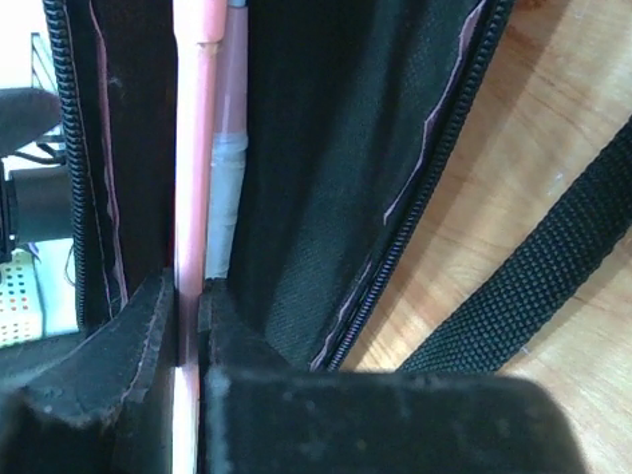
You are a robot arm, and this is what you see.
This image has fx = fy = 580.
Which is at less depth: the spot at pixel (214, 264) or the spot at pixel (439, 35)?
The spot at pixel (439, 35)

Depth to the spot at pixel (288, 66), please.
15 centimeters

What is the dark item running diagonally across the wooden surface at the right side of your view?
It is a black woven strap.

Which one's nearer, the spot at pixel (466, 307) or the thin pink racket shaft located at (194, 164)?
The thin pink racket shaft located at (194, 164)

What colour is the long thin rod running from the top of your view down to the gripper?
Light pink

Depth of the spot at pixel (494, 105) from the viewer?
14 centimeters

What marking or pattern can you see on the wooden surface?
Natural wood grain

